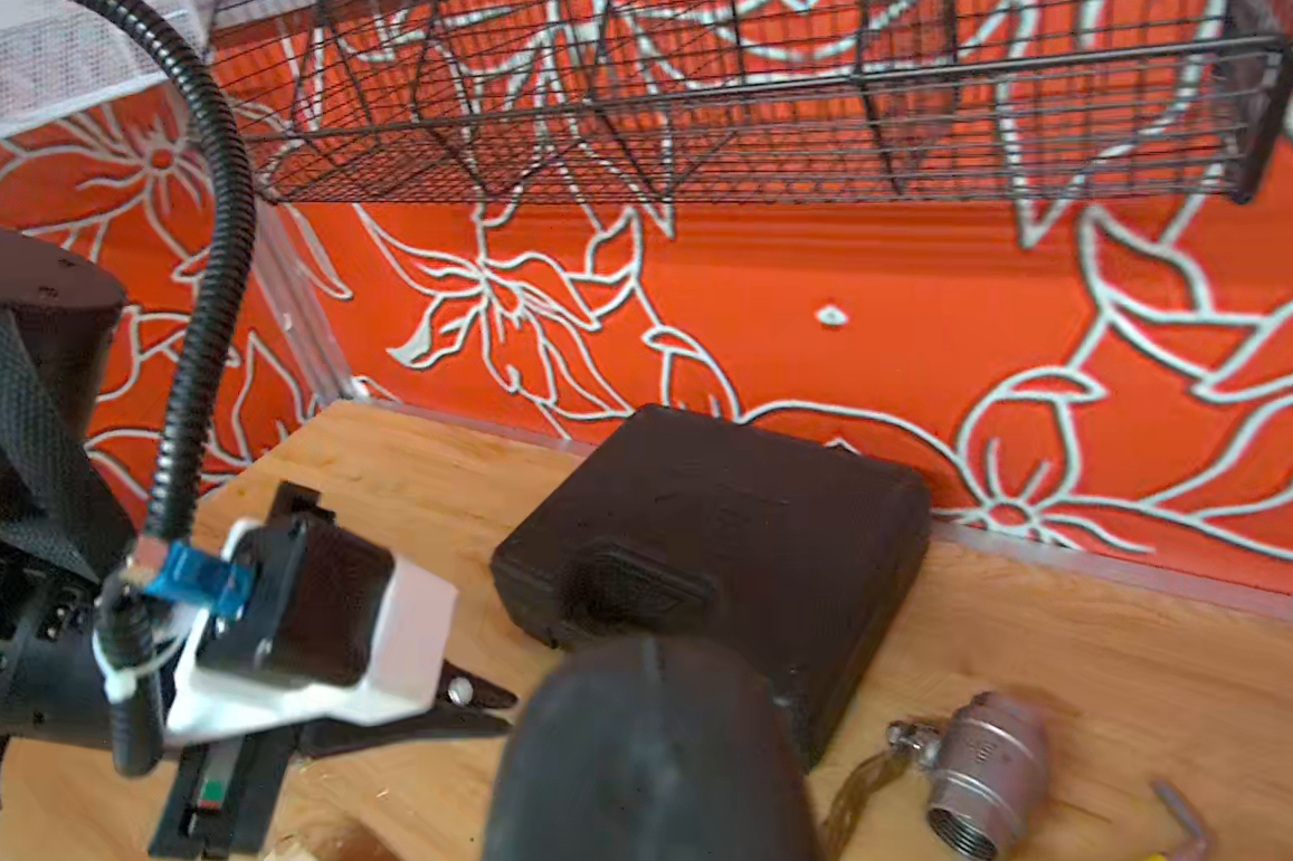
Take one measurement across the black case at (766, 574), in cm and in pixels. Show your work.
Actual size ≈ 23.3 cm
Edge pixels: (567, 479), (883, 631)
Size in the image = √((883 - 567)² + (631 - 479)²) = 351 px
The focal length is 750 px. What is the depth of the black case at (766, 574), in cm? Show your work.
Depth = focal length × actual size / size in the image = 750 × 23.3 / 351 = 49.8 cm
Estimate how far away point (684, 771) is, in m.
0.070
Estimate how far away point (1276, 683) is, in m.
0.387
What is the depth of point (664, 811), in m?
0.067
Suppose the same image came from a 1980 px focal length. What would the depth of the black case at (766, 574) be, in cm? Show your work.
Depth = focal length × actual size / size in the image = 1980 × 23.3 / 351 = 131.4 cm
